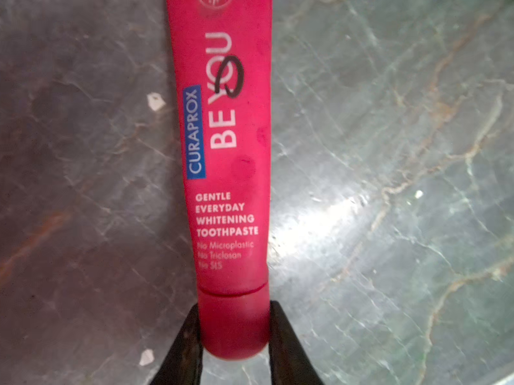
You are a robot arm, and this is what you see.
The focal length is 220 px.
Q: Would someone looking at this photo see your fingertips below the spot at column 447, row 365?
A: No.
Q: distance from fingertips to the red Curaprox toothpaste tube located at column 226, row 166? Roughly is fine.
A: 0.06 m.
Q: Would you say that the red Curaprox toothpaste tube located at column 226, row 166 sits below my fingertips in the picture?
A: No.
